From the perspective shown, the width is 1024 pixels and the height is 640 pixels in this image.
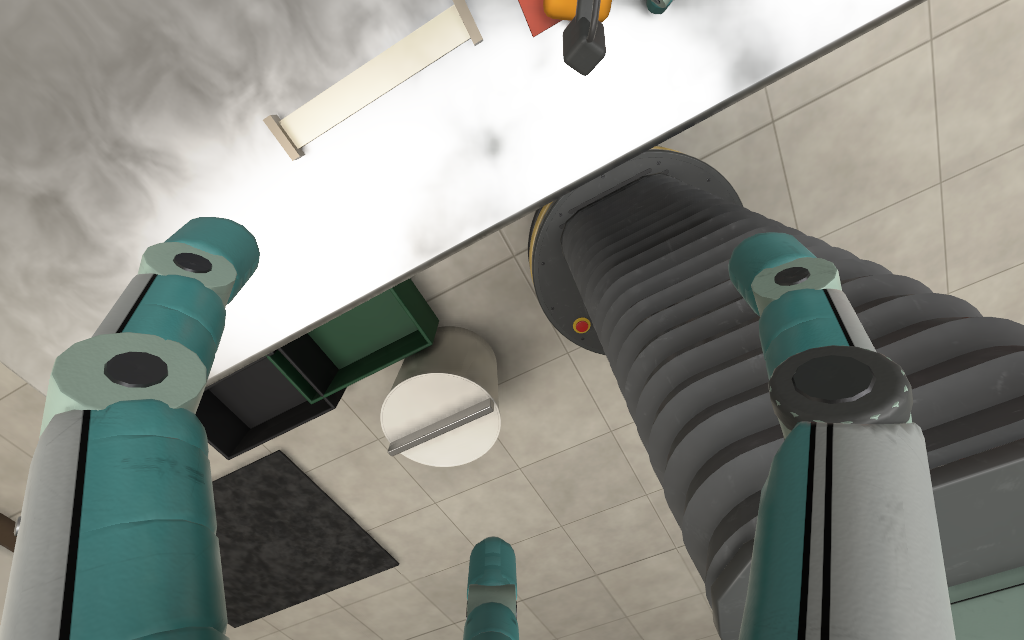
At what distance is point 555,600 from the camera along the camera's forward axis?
6.997 ft

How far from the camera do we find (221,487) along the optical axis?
1.71m

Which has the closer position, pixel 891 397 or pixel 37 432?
pixel 891 397

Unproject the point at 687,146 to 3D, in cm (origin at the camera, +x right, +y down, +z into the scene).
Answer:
(48.8, -48.2, 118.6)

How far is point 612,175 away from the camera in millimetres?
977

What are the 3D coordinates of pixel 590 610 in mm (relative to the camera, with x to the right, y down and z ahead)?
(401, 1483, 2179)

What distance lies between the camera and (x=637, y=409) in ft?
1.50

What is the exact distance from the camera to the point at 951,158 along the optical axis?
3.995ft

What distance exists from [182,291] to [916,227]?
1.81m

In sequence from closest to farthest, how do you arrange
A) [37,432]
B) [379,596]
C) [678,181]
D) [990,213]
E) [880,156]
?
[678,181] → [880,156] → [990,213] → [37,432] → [379,596]

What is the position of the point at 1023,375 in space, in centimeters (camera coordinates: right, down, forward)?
(32.3, 3.5, 26.9)

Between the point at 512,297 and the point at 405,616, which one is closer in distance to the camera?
the point at 512,297

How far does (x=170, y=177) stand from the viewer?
381mm

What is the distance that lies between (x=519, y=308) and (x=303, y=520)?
1328mm

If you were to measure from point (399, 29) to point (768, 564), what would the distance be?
15.81 inches

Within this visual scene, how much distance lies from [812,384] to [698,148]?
1.31 metres

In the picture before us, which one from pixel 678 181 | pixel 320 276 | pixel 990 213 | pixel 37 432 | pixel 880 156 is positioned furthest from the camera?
pixel 37 432

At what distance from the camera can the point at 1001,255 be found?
1.35 m

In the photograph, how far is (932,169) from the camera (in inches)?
48.43

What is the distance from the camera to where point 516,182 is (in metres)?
0.39

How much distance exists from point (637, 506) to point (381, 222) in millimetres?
1817

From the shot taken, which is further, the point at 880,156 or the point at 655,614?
the point at 655,614

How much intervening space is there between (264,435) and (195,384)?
1641mm
